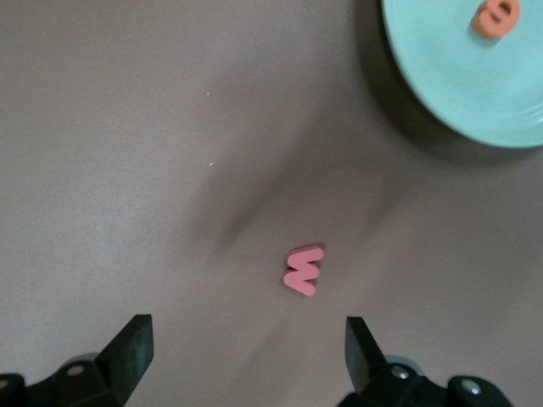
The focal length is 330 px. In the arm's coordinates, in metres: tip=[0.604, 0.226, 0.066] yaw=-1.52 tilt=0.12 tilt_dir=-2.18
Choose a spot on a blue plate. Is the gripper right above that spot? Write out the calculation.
Blue plate: pixel (479, 84)
Spot straight below the gripper: (247, 269)
Gap right in the picture ≈ 0.158 m
Gap up in the picture ≈ 0.126 m
Picture right, in the arm's axes = (cos(yaw), sin(yaw)) = (cos(-1.52), sin(-1.52)) = (0.051, -0.999)
Picture up, in the arm's axes = (-sin(yaw), cos(yaw)) = (0.999, 0.051)
Move = gap right × picture right + gap up × picture up = 0.158 × (0.051, -0.999) + 0.126 × (0.999, 0.051) = (0.134, -0.151) m
New position = tip + move = (0.604, 0.226) + (0.134, -0.151) = (0.738, 0.075) m
Distance to move = √(0.134² + (-0.151)²) = 0.202 m
Lined up (within 0.02 m)? 0.202 ≥ 0.02, so no
